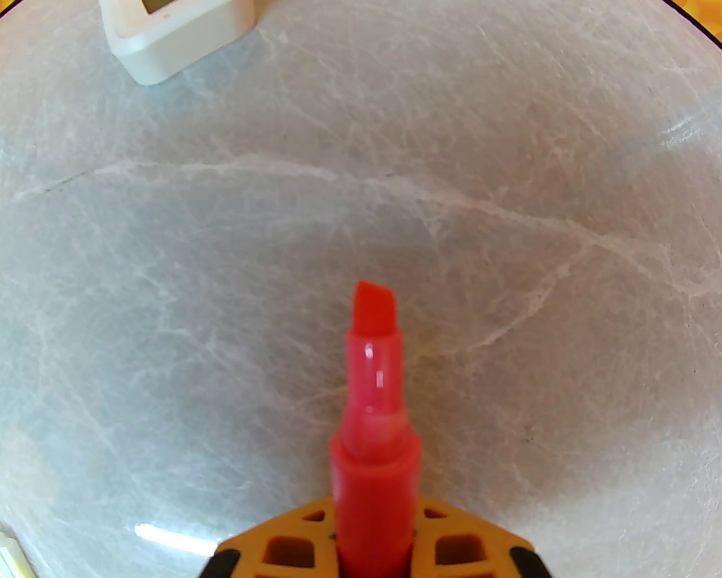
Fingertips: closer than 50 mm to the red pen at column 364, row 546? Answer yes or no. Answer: Yes.
